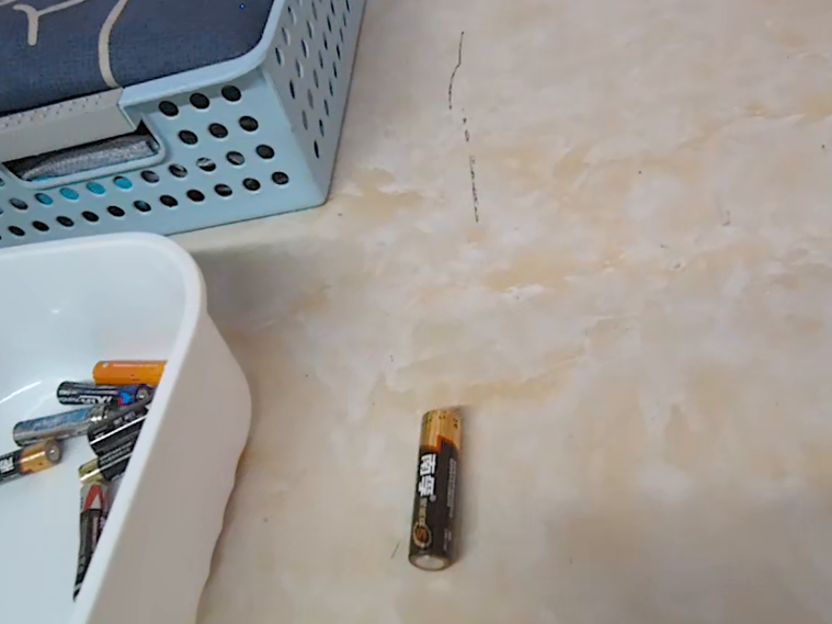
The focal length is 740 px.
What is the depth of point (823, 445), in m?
0.23
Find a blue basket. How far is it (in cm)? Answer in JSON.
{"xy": [242, 123], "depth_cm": 32.3}
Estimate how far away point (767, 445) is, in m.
0.23
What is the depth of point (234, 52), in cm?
31.7
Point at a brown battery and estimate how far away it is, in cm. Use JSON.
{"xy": [432, 539], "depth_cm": 23.4}
